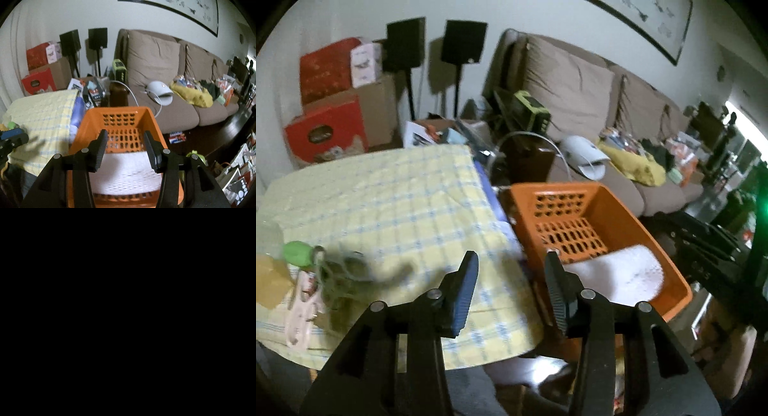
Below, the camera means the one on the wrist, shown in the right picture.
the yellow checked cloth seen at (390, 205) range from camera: 0.27 m
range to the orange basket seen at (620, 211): 0.37 m
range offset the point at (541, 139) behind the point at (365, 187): 0.24 m
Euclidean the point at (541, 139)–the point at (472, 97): 0.72 m
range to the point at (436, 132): 0.70 m
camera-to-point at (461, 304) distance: 0.08 m
